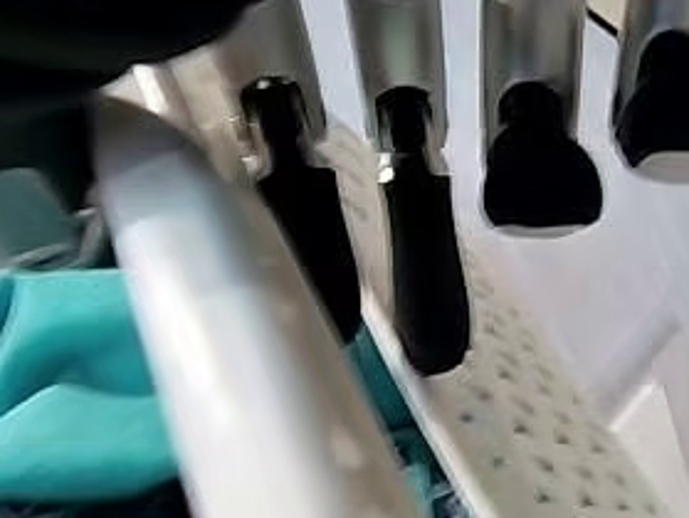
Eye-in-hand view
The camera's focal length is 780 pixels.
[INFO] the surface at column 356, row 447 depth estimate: 7.1 cm
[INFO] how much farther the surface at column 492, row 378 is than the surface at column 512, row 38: 4.0 cm
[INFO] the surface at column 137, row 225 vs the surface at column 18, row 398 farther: the surface at column 18, row 398
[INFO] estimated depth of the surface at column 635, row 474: 13.8 cm
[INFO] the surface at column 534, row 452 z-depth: 13.0 cm
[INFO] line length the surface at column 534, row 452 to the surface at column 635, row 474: 2.4 cm
